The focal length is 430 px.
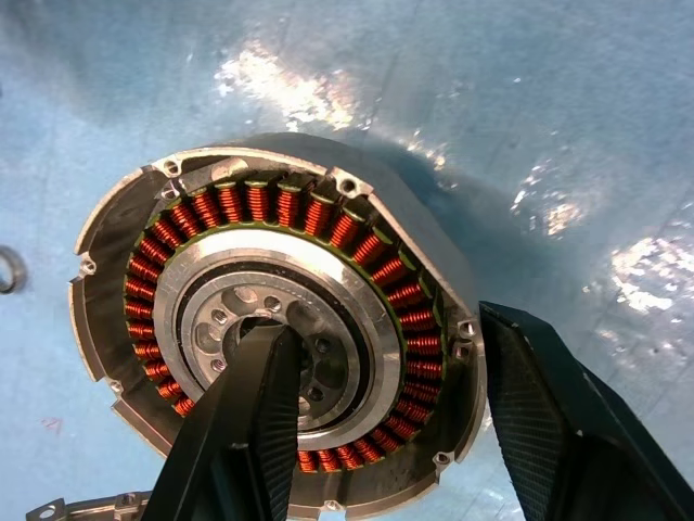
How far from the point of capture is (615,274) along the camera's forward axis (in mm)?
109

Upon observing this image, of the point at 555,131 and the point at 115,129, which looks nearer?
the point at 555,131

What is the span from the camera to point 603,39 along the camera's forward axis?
9.3 centimetres

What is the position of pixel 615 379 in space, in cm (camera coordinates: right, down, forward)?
(7.5, 3.2, 11.9)

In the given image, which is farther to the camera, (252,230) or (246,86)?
(246,86)

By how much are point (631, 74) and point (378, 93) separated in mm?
58

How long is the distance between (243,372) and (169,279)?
3.3cm

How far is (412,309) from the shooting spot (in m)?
0.089

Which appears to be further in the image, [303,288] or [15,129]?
[15,129]

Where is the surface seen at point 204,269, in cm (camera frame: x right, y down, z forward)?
(-3.2, 0.1, 9.4)

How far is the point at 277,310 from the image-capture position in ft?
0.310

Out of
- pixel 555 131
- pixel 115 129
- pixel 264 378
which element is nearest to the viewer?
pixel 264 378

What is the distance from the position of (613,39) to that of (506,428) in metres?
0.088

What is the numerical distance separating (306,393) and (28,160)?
0.428ft

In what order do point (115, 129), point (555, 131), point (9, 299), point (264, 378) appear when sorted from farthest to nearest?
point (9, 299), point (115, 129), point (555, 131), point (264, 378)

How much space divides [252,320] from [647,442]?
77mm

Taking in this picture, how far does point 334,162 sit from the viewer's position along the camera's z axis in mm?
86

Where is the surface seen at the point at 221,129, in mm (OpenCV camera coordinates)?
(-37, -40, 124)

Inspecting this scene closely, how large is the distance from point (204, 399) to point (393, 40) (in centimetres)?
9.2

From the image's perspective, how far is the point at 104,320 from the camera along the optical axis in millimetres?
111

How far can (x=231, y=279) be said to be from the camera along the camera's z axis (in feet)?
0.303

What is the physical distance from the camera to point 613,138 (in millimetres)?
99

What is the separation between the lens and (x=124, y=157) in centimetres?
13.5
